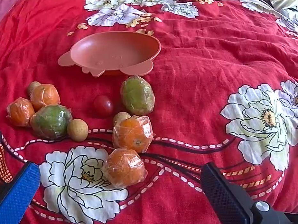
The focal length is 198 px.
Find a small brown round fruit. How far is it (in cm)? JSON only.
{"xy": [78, 129], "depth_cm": 22.7}
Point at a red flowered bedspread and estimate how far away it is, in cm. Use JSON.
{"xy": [219, 51], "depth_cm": 31.6}
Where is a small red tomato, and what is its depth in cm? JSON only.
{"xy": [103, 105], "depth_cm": 24.7}
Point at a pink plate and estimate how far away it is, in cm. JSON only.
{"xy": [113, 51], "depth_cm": 35.1}
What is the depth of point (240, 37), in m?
0.341
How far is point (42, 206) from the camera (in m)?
0.177
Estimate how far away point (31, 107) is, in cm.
25.3
